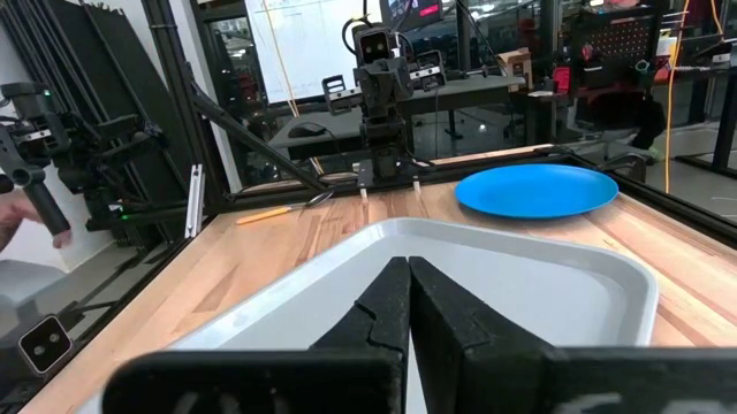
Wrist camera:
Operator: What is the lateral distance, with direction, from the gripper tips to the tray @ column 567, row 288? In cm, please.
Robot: 18.2 cm to the right.
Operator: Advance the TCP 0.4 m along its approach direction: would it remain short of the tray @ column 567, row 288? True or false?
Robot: False.
